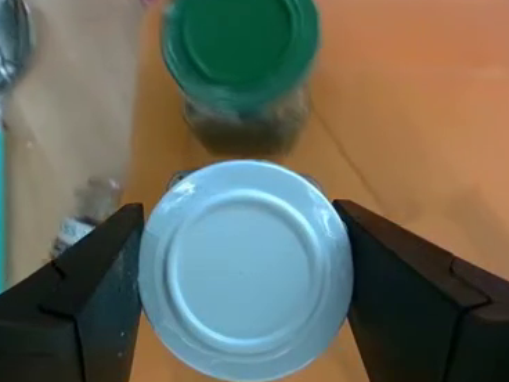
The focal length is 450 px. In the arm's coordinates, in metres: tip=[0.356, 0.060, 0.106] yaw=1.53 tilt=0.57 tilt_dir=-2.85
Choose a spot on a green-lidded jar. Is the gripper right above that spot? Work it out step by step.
Green-lidded jar: at (241, 43)
Going straight down, the gripper lands at: (248, 227)
Error right in the image ≈ -0.002 m
Error up in the image ≈ 0.049 m
Image right, in the arm's axes = (cos(yaw), sin(yaw)) = (cos(1.53), sin(1.53)) = (0.041, 0.999)
Image up, in the arm's axes = (-sin(yaw), cos(yaw)) = (-0.999, 0.041)
Move = error right × image right + error up × image up = -0.002 × (0.041, 0.999) + 0.049 × (-0.999, 0.041) = (-0.049, 0.000) m
New position = tip + move = (0.356, 0.060) + (-0.049, 0.000) = (0.307, 0.060) m
Distance to move = √((-0.049)² + 0.000²) = 0.049 m
Lined up (within 0.02 m)? 0.049 ≥ 0.02, so no
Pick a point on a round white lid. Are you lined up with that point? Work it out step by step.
Round white lid: at (245, 267)
Going straight down, the gripper lands at: (248, 227)
Error right in the image ≈ 0.001 m
Error up in the image ≈ -0.008 m
Image right, in the arm's axes = (cos(yaw), sin(yaw)) = (cos(1.53), sin(1.53)) = (0.041, 0.999)
Image up, in the arm's axes = (-sin(yaw), cos(yaw)) = (-0.999, 0.041)
Move = error right × image right + error up × image up = 0.001 × (0.041, 0.999) + (-0.008) × (-0.999, 0.041) = (0.008, 0.001) m
New position = tip + move = (0.356, 0.060) + (0.008, 0.001) = (0.364, 0.061) m
Distance to move = √(0.008² + 0.001²) = 0.008 m
Lined up (within 0.02 m)? 0.008 < 0.02, so yes
